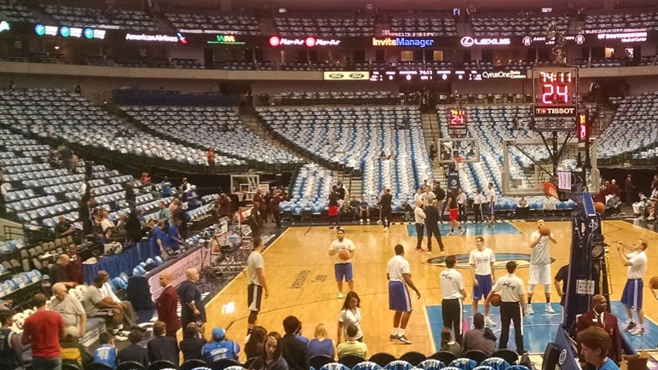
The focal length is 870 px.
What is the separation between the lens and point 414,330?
15315 millimetres

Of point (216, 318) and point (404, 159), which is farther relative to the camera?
point (404, 159)

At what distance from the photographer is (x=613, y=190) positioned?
107 feet

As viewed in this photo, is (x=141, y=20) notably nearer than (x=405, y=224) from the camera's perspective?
No

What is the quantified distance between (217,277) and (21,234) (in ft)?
14.1

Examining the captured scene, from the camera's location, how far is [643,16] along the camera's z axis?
47.9 metres

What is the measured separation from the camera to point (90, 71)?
45.6 meters

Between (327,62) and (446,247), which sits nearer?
(446,247)

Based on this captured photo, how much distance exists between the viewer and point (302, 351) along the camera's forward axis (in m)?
10.1

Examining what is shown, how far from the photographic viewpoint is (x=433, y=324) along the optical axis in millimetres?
15784

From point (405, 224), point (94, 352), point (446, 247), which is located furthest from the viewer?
point (405, 224)

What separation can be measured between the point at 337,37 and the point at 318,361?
1536 inches

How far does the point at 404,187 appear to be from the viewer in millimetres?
33744

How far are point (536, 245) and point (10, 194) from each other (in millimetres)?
15564

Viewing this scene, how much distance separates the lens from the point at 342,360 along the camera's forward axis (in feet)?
35.2

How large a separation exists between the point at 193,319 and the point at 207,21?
37.1 m

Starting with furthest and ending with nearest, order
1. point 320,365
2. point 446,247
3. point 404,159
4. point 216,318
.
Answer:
point 404,159 > point 446,247 > point 216,318 > point 320,365

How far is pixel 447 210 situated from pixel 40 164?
1332cm

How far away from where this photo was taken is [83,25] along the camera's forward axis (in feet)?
147

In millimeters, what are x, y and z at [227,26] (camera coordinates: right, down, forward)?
(-5220, -8401, 48523)

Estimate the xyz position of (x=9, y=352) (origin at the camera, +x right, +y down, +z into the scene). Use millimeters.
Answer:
(-3945, 2119, 11624)

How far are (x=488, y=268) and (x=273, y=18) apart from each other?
3737 cm

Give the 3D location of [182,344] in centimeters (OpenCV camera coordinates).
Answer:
(-186, 209, 1169)
